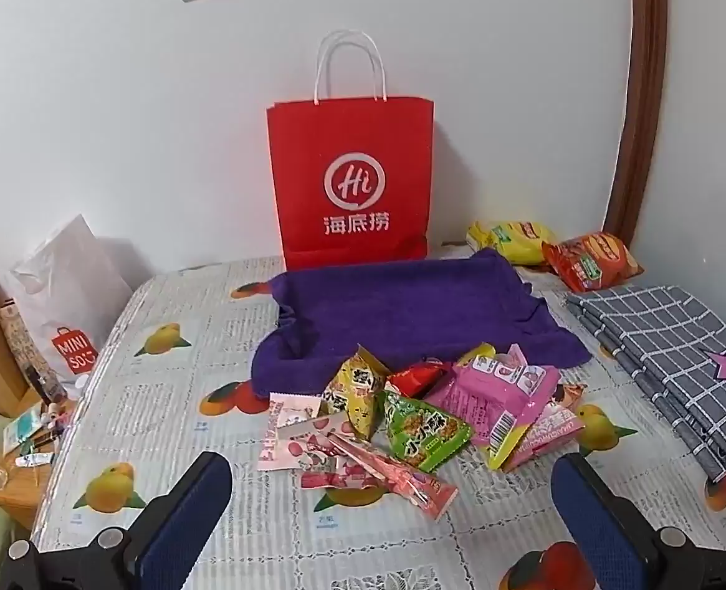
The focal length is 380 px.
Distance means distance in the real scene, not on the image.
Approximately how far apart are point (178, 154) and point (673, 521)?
821 millimetres

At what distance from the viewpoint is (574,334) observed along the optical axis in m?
0.418

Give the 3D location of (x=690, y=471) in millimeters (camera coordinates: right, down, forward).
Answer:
(332, 168, 250)

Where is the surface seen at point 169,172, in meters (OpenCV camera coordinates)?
(-0.336, -0.220, 0.583)

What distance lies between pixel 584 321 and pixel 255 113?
59.0 centimetres

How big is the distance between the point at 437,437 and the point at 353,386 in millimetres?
90

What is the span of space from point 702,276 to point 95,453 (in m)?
0.965

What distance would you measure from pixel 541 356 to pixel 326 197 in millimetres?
356

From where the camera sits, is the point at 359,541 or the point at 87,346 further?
the point at 87,346

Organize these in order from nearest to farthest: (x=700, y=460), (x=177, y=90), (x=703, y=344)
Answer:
(x=700, y=460)
(x=703, y=344)
(x=177, y=90)

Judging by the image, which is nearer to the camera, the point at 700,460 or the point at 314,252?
the point at 700,460

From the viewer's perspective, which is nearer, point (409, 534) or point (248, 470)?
point (409, 534)

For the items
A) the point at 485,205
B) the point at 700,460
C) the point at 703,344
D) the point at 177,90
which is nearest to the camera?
the point at 700,460

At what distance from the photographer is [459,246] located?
2.316 feet

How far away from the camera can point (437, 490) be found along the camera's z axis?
10.60 inches

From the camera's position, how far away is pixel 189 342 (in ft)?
1.559

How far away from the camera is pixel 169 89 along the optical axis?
506 millimetres

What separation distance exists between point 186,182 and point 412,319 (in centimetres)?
45.1

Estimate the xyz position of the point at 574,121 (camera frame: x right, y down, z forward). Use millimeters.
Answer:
(403, -359, 616)

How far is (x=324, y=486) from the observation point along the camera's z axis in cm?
29.0

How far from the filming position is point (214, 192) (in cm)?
61.8

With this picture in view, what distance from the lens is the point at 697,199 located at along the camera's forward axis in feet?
1.638

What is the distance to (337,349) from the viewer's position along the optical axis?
446mm
